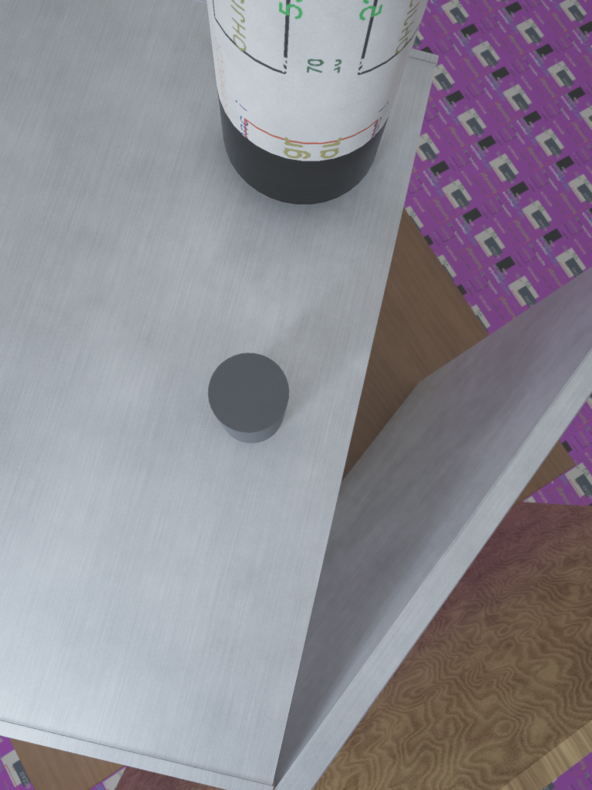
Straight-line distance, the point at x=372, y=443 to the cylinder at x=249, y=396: 63.8 centimeters.
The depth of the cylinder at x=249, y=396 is 21.7 centimeters.
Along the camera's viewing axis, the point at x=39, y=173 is 28.6 centimeters out.
